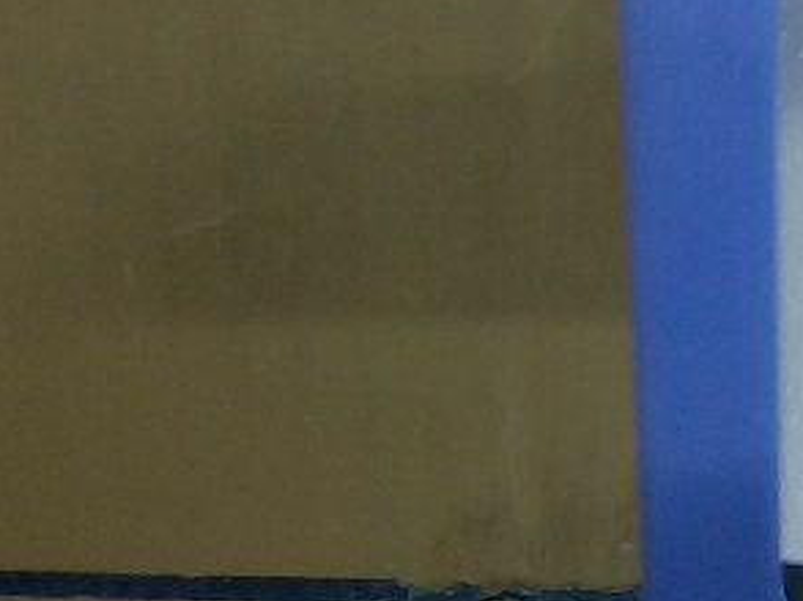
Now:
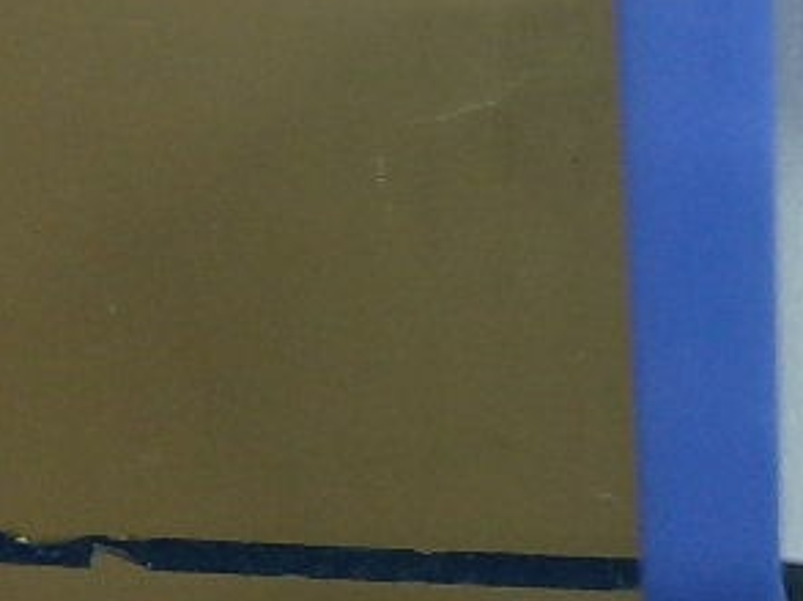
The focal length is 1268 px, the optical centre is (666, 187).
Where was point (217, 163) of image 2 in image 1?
[8, 258]
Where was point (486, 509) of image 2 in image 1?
[256, 540]
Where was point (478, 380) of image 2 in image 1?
[242, 433]
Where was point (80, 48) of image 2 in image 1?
out of view
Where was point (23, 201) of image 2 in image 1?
out of view
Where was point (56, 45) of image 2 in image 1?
out of view
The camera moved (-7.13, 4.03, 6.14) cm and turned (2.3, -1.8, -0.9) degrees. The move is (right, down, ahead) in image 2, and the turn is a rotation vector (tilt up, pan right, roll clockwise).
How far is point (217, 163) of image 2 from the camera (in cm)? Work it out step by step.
In image 1: (8, 258)
Lens distortion: small
With the camera's turn undone = (8, 258) rotated by (-2.3, 1.8, 0.9) degrees = (55, 298)
Parallax in x = 55 − 217 = -162 px
Pixels from centre = 55 − 666 = -611 px
Depth = (focal length × move right − pixels from centre × move ahead) / parallax = (1268 × (-7.13) − (-611) × 6.14) / (-162) = (-9040.84 − (-3751.54)) / (-162) = -5289.3 / (-162) = 32.6 cm
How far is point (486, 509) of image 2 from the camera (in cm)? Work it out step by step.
In image 1: (256, 540)
Lens distortion: small
With the camera's turn undone = (256, 540) rotated by (-2.3, 1.8, 0.9) degrees = (289, 586)
Parallax in x = 289 − 486 = -197 px
Pixels from centre = 289 − 666 = -377 px
Depth = (focal length × move right − pixels from centre × move ahead) / parallax = (1268 × (-7.13) − (-377) × 6.14) / (-197) = (-9040.84 − (-2314.78)) / (-197) = -6726.06 / (-197) = 34.1 cm
